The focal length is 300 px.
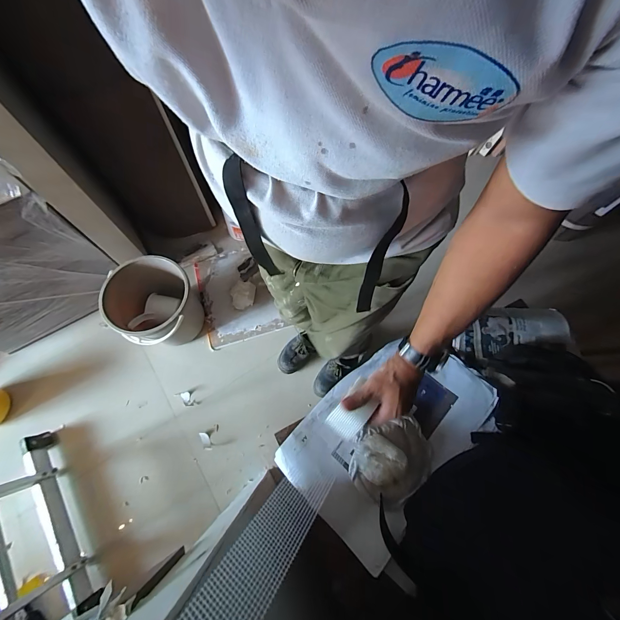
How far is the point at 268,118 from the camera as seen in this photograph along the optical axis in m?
0.194

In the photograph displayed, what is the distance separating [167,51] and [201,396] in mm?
1219

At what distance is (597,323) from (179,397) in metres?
1.862

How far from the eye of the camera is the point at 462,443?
2.226 ft

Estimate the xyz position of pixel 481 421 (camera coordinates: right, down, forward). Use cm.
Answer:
(40.5, 26.3, 69.8)

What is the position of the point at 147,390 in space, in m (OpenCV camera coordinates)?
(-0.656, 0.324, 1.194)

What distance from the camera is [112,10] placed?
0.498 ft

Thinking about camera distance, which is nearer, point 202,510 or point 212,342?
point 202,510

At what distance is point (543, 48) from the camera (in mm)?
119

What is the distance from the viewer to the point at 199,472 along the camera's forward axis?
3.571ft

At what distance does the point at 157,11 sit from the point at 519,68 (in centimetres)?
17.2

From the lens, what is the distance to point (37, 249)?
37.62 inches

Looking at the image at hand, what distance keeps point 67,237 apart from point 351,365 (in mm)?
1057

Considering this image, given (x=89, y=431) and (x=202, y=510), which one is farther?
(x=89, y=431)

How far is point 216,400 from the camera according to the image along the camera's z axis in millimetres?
1217

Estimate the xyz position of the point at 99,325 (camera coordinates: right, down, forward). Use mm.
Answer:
(-916, 69, 1286)

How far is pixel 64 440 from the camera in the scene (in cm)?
112.1

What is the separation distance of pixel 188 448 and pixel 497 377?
1.064 meters

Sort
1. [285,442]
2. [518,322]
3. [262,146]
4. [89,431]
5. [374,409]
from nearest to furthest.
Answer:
1. [262,146]
2. [374,409]
3. [285,442]
4. [518,322]
5. [89,431]

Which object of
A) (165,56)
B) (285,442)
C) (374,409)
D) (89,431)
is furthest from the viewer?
(89,431)

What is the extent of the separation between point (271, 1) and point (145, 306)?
49.01 inches

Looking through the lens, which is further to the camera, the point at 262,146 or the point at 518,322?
the point at 518,322

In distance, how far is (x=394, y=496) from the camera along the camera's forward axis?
0.628 m
